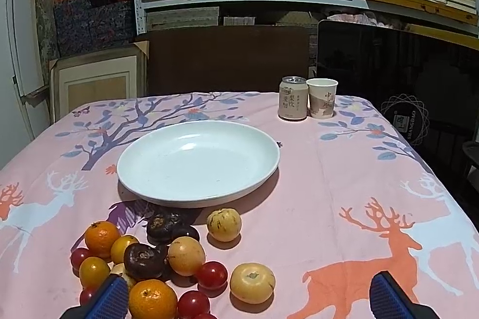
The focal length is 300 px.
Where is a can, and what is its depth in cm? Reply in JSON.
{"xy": [293, 91], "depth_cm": 61.7}
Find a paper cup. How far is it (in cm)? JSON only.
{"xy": [320, 88], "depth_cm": 62.1}
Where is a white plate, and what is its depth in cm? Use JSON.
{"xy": [193, 163], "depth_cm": 48.9}
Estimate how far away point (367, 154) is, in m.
0.515
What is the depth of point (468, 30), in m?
1.178
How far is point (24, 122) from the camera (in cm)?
131.7
